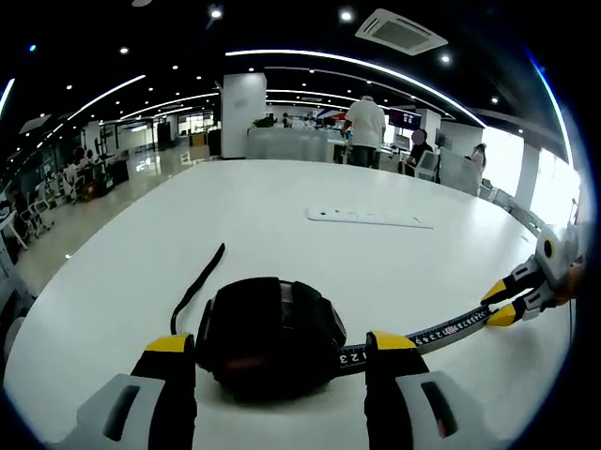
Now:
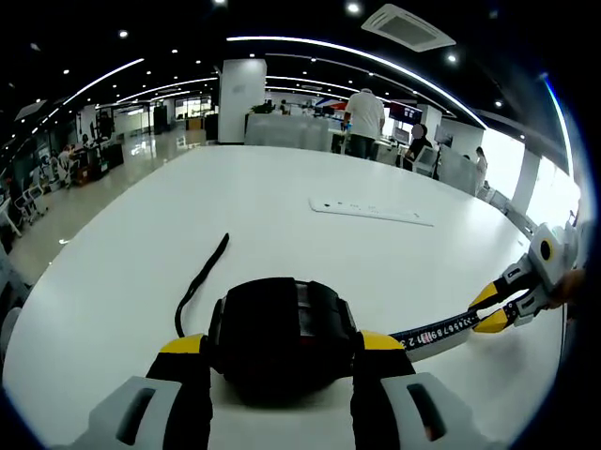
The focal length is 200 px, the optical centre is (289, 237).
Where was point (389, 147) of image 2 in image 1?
[390, 154]
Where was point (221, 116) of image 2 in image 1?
[223, 131]
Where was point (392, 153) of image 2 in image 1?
[394, 160]
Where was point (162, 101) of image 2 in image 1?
[166, 118]
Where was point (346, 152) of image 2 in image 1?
[348, 162]
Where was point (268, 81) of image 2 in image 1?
[268, 94]
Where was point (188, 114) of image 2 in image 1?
[191, 130]
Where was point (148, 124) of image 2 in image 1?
[152, 140]
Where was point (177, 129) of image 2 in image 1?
[180, 145]
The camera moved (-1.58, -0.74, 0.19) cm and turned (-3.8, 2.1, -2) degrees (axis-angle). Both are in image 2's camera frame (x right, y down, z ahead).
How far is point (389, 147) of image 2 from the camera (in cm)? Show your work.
In image 1: (390, 154)
Lens distortion: too large to triangulate
Estimated depth ≈ 306.9 cm
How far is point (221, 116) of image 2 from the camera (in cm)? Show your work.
In image 1: (223, 131)
Lens distortion: too large to triangulate
Estimated depth ≈ 450.4 cm
